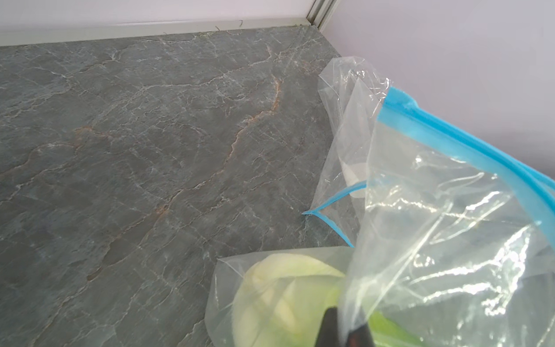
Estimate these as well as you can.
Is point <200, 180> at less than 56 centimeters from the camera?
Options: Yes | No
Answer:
Yes
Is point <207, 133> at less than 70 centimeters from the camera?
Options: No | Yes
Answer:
Yes
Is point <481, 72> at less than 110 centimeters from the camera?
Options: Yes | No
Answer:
Yes
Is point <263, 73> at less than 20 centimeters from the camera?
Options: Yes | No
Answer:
No
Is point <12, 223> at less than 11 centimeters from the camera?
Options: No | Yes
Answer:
No
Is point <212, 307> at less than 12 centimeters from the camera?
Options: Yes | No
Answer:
No
